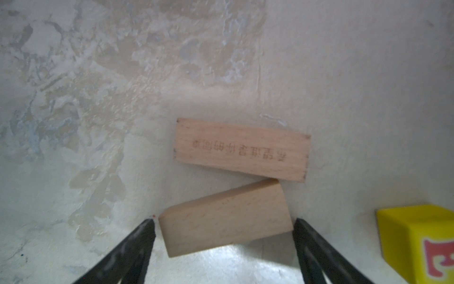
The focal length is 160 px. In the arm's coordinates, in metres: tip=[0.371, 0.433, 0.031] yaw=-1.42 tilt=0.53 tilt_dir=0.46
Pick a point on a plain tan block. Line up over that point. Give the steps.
Plain tan block: at (243, 214)
Where the gripper would land: (222, 231)
Gap right in the picture ≈ 0.013 m
Gap up in the picture ≈ 0.011 m
Picture right, in the arm's axes = (cos(yaw), sin(yaw)) = (cos(-1.42), sin(-1.42)) = (0.150, -0.989)
Picture up, in the arm's axes = (-sin(yaw), cos(yaw)) = (0.989, 0.150)
Move = gap right × picture right + gap up × picture up = 0.013 × (0.150, -0.989) + 0.011 × (0.989, 0.150) = (0.013, -0.011) m
Goal = tip + move = (0.371, 0.433) + (0.013, -0.011) = (0.384, 0.422) m
Length of the move = √(0.013² + (-0.011)²) = 0.017 m
Lined up already (within 0.02 m)? 0.017 < 0.02, so yes
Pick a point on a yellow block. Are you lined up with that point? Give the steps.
Yellow block: at (410, 241)
Where the gripper would land: (222, 231)
Gap right in the picture ≈ 0.089 m
Gap up in the picture ≈ 0.006 m, after correcting for the viewing angle (in raw pixels, the point is below the landing spot)
Picture right, in the arm's axes = (cos(yaw), sin(yaw)) = (cos(-1.42), sin(-1.42)) = (0.150, -0.989)
Picture up, in the arm's axes = (-sin(yaw), cos(yaw)) = (0.989, 0.150)
Move = gap right × picture right + gap up × picture up = 0.089 × (0.150, -0.989) + 0.006 × (0.989, 0.150) = (0.019, -0.087) m
Goal = tip + move = (0.371, 0.433) + (0.019, -0.087) = (0.390, 0.346) m
Length of the move = √(0.019² + (-0.087)²) = 0.089 m
Lined up (within 0.02 m)? 0.089 ≥ 0.02, so no
